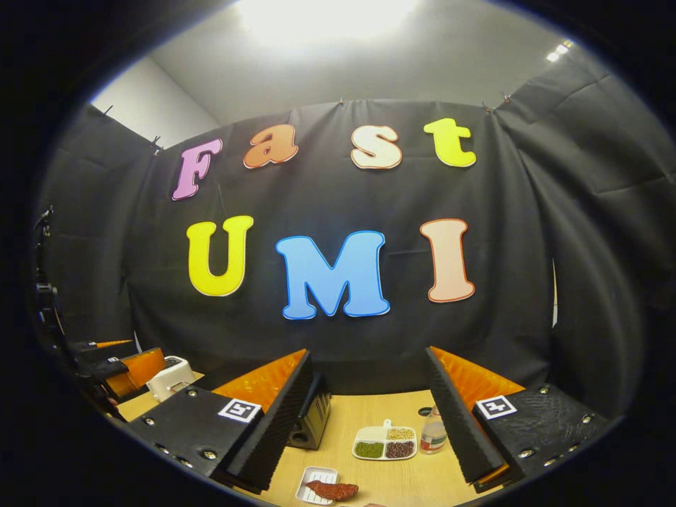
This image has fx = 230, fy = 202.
**Question:** Going by depth from the camera, is the surface at 472,265 the nearer one relative to the surface at 178,182?
(a) Yes
(b) No
**Answer:** (a) Yes

**Question:** From this vantage point, how far off is the surface at 434,340?
(a) 18.0 centimeters
(b) 64.1 centimeters
(c) 34.0 centimeters
**Answer:** (b) 64.1 centimeters

**Question:** What's the distance from my viewpoint to the surface at 427,228?
(a) 37.4 centimeters
(b) 69.0 centimeters
**Answer:** (b) 69.0 centimeters

**Question:** What's the distance from my viewpoint to the surface at 320,248?
(a) 49.5 centimeters
(b) 72.4 centimeters
(c) 105.9 centimeters
**Answer:** (b) 72.4 centimeters

**Question:** How far from the camera would you say the surface at 322,331 is?
(a) 40.0 centimeters
(b) 69.9 centimeters
**Answer:** (b) 69.9 centimeters

